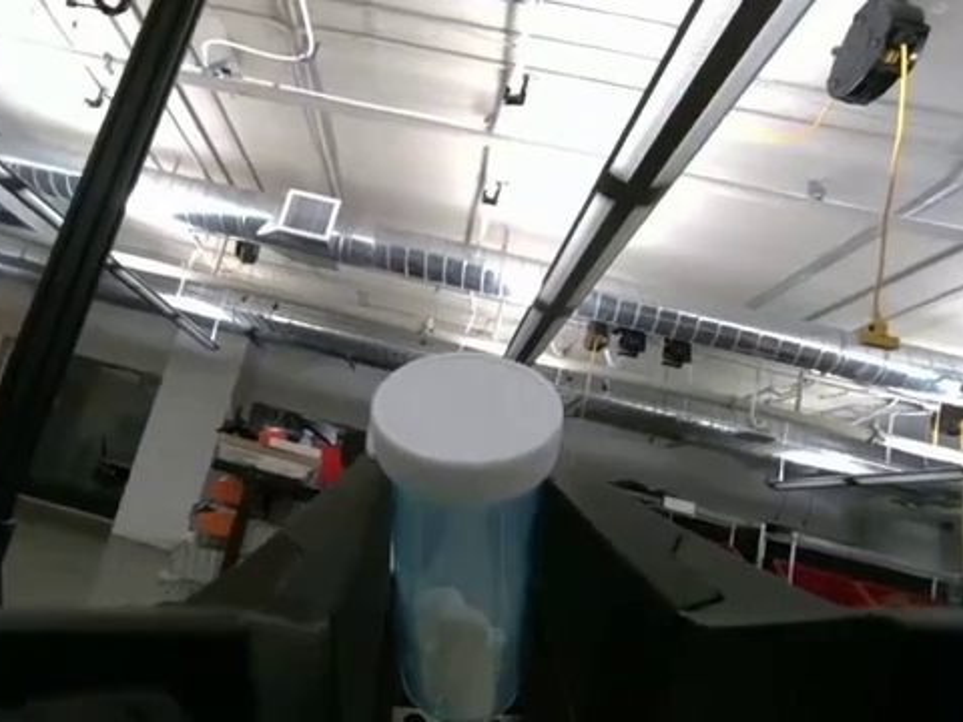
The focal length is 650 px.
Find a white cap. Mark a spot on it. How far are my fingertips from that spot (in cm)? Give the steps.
Where the fingertips would meet: at (452, 474), depth: about 10.9 cm
White cap: at (464, 412), depth: about 8.3 cm
Ahead = object depth - fingertip depth = 8.3 - 10.9 = -2.6 cm
Right of the fingertips: about -0.1 cm
Down from the fingertips: about -1.2 cm
Distance = sqrt(ahead^2 + right^2 + down^2) = sqrt((-2.6)^2 + (-0.1)^2 + (-1.2)^2) = 2.9 cm
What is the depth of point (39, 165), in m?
3.902
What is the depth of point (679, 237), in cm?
345.2
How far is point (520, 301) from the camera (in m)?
4.014
